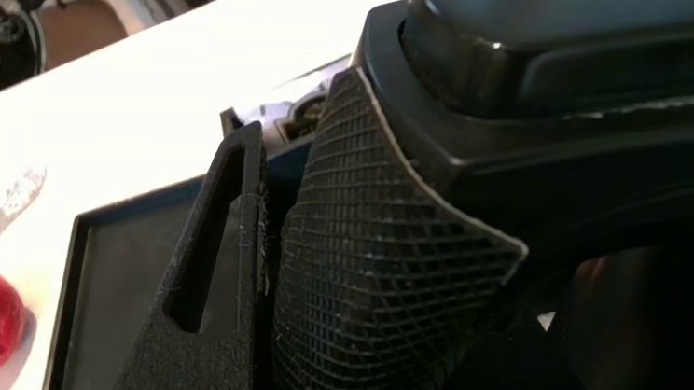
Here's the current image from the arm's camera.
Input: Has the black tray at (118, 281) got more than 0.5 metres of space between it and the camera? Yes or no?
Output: no
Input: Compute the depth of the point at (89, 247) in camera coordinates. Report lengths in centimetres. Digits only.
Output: 46.0
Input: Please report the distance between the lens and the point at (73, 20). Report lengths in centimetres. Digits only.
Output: 121.0
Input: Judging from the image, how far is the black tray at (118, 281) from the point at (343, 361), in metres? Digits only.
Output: 0.402
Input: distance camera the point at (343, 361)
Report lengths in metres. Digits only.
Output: 0.069
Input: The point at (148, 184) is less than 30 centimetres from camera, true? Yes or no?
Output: no
